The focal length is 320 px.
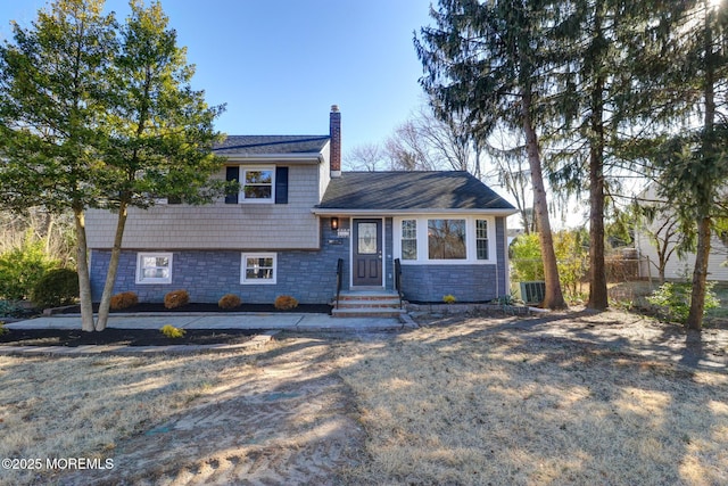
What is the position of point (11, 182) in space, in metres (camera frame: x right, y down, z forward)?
(-6.10, -1.04, 5.47)

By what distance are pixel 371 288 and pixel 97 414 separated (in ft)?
23.5

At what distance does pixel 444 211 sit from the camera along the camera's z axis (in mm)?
9430

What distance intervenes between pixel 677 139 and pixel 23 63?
11.5 meters

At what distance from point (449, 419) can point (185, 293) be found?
878cm

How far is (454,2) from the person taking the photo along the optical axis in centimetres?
884

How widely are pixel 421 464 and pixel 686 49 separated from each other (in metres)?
9.31

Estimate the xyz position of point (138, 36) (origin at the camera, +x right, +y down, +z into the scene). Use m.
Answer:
(-4.19, -3.82, 5.86)

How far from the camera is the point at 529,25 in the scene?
7977 millimetres

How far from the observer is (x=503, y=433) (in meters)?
2.78

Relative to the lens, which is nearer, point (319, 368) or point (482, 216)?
point (319, 368)

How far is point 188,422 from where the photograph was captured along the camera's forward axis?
299 centimetres

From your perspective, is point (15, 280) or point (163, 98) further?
point (15, 280)

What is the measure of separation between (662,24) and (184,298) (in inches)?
514

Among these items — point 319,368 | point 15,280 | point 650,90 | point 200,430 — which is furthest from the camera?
point 15,280

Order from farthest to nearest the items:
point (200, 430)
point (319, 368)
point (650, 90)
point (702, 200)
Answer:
point (650, 90)
point (702, 200)
point (319, 368)
point (200, 430)

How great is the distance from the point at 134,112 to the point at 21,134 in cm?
171

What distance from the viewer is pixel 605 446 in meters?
2.59

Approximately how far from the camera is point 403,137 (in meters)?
23.9

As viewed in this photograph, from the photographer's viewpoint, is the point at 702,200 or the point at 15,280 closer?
the point at 702,200

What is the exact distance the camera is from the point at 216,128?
276 inches

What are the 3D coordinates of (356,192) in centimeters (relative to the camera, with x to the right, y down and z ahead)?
(-25, -172, 1085)

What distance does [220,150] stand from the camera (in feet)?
32.0
